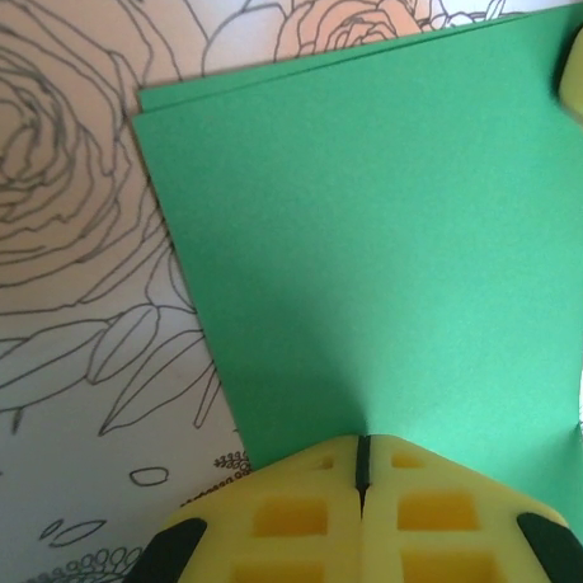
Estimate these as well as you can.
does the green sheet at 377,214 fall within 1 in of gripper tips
no
